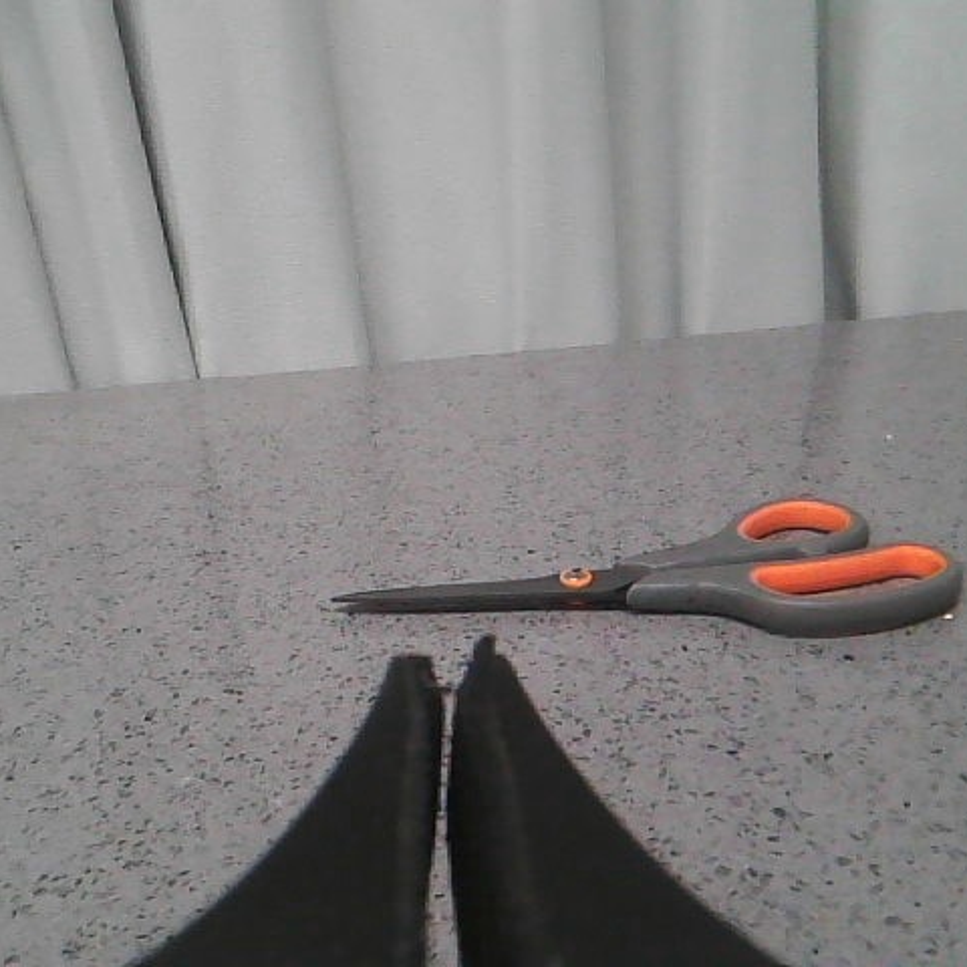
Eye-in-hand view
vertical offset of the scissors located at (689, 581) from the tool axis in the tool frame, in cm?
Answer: down 8.1
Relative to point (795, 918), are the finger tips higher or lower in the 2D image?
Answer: higher
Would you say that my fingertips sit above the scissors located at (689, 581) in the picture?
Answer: no
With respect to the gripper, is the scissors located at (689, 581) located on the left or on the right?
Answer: right
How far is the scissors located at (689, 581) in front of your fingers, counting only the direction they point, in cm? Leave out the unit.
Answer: 18.4
